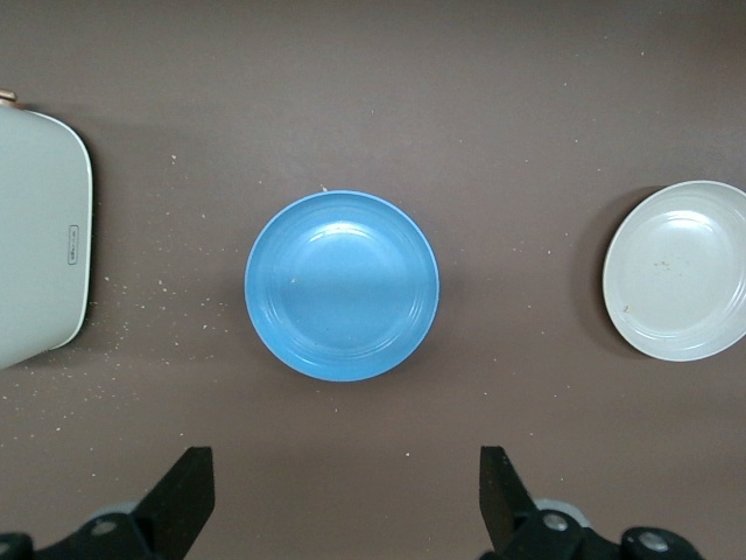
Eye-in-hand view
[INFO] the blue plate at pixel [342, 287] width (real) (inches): 8
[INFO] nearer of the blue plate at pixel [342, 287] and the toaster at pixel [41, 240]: toaster
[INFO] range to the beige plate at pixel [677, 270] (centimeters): 50
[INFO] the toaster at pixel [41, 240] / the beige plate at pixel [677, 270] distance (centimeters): 63
